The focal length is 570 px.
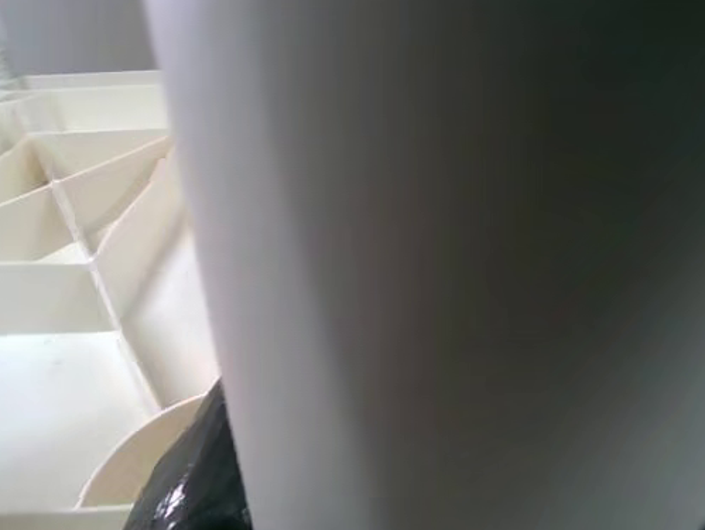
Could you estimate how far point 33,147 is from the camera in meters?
0.415

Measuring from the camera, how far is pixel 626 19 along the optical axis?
1.55 inches

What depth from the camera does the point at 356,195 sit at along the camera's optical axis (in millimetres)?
47

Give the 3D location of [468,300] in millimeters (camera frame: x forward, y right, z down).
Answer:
(47, 10, 3)

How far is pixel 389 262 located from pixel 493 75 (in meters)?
0.017

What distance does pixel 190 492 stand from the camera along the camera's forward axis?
0.060 meters

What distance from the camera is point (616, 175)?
43 mm

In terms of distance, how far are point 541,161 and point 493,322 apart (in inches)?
0.54

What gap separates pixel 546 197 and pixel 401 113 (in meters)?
0.013

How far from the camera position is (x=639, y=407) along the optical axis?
0.051 metres

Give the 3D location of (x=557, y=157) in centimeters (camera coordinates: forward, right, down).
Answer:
(4.3, 1.5, -0.8)

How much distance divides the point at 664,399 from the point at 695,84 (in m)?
0.028

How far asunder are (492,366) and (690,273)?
18mm

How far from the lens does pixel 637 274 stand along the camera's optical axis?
0.150 feet

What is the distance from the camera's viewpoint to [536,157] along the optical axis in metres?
0.043

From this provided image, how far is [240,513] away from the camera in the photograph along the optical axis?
2.37 inches

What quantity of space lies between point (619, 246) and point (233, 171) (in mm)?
34

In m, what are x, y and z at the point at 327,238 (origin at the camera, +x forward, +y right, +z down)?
(0.050, -0.002, -0.002)
